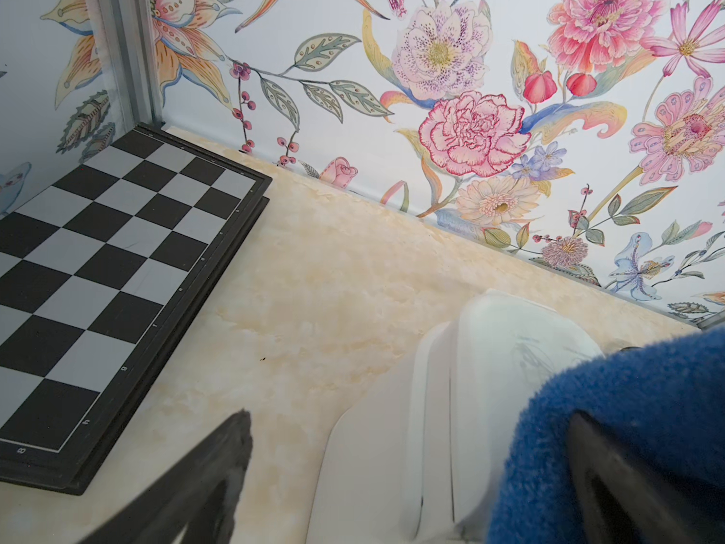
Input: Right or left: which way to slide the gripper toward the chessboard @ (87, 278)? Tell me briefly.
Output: Left, as far as I can tell.
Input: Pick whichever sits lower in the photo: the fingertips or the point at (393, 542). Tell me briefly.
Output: The point at (393, 542) is lower in the photo.
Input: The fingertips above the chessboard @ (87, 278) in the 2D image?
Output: No.
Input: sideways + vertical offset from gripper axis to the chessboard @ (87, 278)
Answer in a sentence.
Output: Move the gripper 26.7 cm to the left and 5.2 cm down.
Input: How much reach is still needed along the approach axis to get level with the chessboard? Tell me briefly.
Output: Approx. 16.4 cm.
